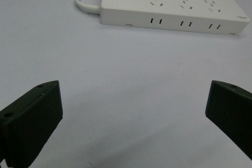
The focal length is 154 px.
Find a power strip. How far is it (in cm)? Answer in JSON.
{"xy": [175, 16], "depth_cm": 20.8}
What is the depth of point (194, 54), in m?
0.20
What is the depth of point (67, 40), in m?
0.19
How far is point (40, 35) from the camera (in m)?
0.19
